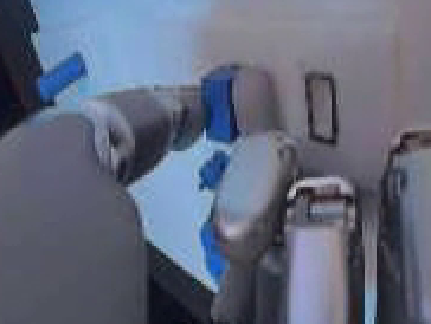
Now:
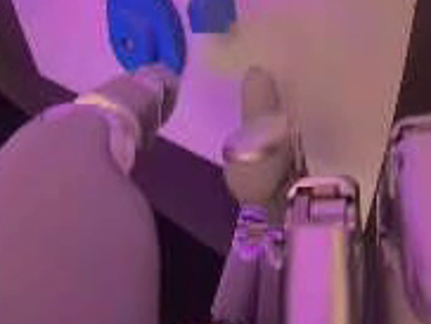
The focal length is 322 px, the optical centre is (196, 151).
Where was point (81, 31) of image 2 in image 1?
[167, 218]
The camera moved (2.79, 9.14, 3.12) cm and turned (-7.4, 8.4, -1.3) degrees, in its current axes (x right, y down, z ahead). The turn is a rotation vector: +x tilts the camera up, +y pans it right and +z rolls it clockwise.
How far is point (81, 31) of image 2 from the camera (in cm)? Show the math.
Match in image 1: (167, 218)
Lens distortion: too large to triangulate
Estimated depth ≈ 25.5 cm
